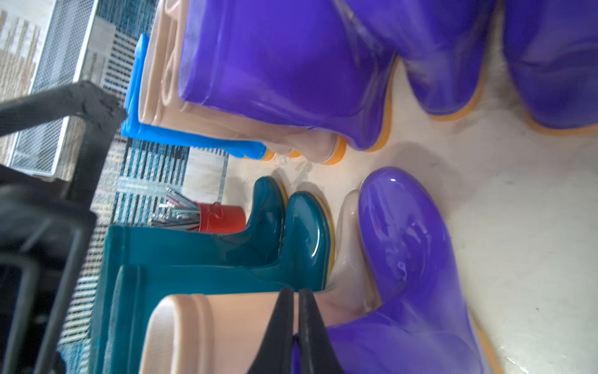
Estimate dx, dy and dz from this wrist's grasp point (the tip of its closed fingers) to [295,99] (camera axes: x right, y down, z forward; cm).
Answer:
(-0.1, -12.3, 9.4)

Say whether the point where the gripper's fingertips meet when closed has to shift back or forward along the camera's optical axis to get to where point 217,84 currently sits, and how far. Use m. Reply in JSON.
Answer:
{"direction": "forward", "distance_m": 0.053}

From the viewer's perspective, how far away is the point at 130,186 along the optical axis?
52.6cm

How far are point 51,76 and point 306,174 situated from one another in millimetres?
529

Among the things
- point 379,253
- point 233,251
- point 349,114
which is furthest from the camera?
point 233,251

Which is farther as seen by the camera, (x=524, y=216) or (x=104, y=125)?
(x=524, y=216)

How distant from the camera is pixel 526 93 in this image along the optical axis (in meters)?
0.185

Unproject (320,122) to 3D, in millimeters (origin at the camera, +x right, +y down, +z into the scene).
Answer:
(26, -61, 223)

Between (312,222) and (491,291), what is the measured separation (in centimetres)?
22.0

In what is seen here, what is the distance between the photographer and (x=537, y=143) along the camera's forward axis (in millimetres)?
211

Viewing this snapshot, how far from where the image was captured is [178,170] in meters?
0.600

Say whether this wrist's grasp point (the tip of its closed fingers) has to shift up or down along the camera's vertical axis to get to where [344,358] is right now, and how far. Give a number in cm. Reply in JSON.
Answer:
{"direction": "down", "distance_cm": 3.4}

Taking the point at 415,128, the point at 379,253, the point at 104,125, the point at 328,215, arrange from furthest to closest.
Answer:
the point at 328,215, the point at 415,128, the point at 379,253, the point at 104,125

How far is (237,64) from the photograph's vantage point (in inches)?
5.97

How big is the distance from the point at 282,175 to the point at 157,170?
354 mm

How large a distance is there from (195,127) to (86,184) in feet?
0.660

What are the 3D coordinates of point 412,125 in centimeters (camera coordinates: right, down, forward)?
(16.4, -7.7, 29.4)

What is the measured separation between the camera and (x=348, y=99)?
0.241 m

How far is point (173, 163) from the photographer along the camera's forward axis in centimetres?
59.0

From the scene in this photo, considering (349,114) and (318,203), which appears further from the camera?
(318,203)

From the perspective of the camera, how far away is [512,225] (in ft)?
0.702

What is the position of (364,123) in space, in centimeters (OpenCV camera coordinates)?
(9.1, -7.5, 27.6)

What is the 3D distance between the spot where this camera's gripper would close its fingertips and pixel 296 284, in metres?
0.228

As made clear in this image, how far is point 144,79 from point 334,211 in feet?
1.075

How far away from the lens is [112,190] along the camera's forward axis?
1.644 feet

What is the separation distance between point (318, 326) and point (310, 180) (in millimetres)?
343

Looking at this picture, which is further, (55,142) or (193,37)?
(55,142)
